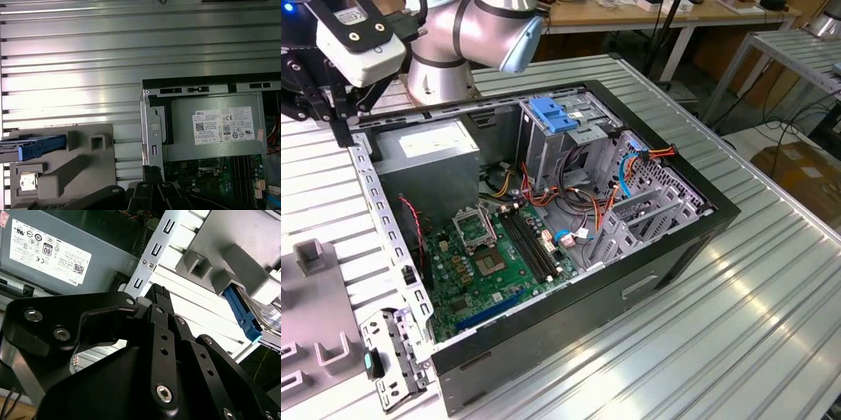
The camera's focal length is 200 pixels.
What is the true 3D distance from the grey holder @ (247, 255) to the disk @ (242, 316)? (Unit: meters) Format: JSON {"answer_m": 0.089}
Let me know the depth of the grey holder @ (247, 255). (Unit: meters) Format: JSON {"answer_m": 0.278}
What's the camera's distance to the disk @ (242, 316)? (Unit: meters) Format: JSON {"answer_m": 0.271}
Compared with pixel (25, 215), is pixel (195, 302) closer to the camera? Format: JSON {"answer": false}
